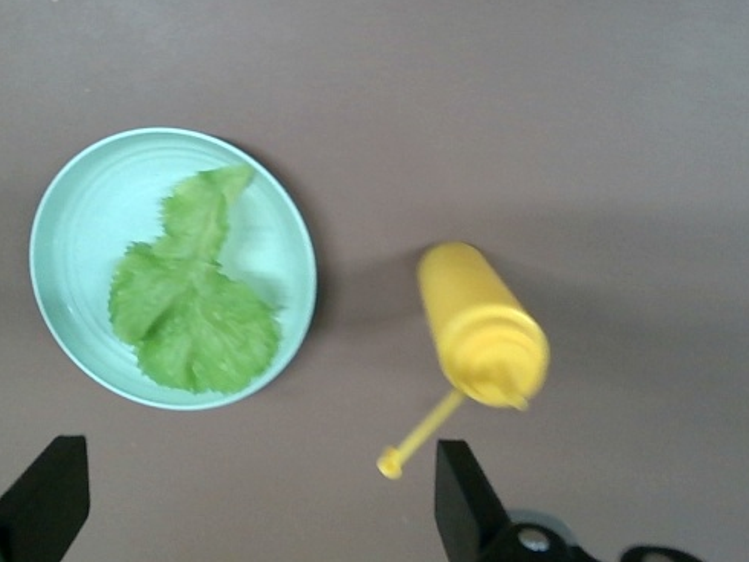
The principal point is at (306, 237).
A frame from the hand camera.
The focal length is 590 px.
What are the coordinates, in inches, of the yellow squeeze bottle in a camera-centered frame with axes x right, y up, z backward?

[3.2, -1.9, -10.1]

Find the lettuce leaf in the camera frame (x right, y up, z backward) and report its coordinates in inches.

[-2.9, -2.7, -16.3]

